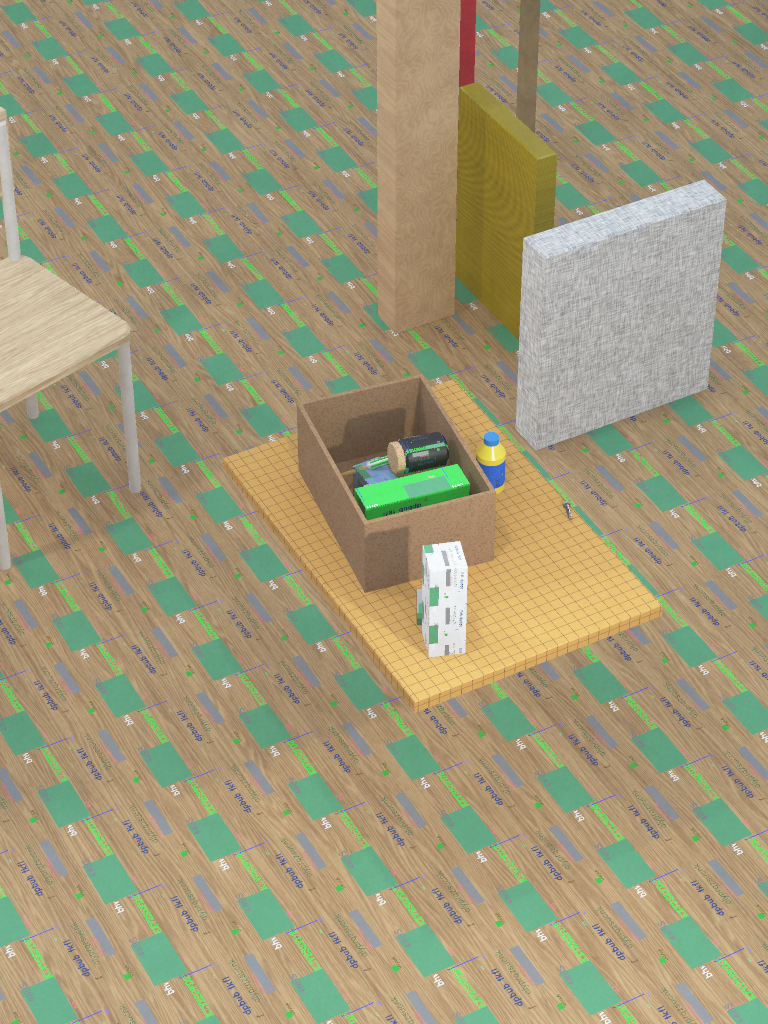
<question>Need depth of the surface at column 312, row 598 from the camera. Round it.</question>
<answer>5.7 m</answer>
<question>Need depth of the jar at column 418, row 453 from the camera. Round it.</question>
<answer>4.9 m</answer>
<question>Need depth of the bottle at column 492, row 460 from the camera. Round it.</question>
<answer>5.0 m</answer>
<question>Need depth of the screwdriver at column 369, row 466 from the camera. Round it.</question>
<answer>5.0 m</answer>
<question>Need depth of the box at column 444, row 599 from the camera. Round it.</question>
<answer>4.6 m</answer>
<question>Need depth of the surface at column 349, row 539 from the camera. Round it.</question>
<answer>4.9 m</answer>
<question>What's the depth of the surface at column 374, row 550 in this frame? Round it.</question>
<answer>4.8 m</answer>
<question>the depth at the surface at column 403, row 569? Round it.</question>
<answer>4.8 m</answer>
